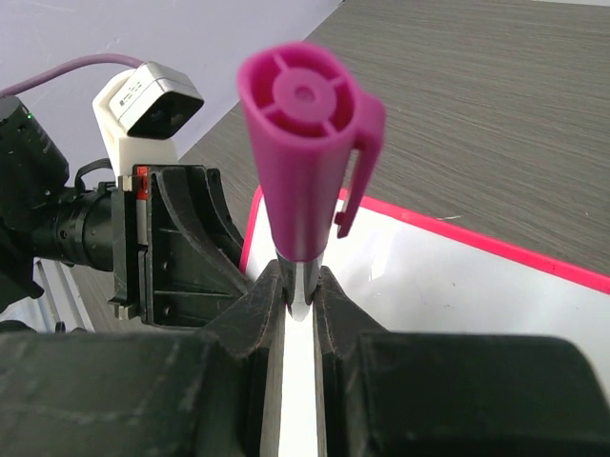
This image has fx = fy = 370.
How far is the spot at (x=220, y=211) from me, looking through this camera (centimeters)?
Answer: 26.1 centimeters.
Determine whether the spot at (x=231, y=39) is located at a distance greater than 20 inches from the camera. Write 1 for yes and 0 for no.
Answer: 1
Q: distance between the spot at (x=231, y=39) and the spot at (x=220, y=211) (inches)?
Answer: 19.2 inches.
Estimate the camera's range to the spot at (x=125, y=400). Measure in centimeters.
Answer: 3.1 centimeters.
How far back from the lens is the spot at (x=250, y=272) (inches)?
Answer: 9.5 inches.
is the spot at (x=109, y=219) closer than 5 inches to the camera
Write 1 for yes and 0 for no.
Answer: 0
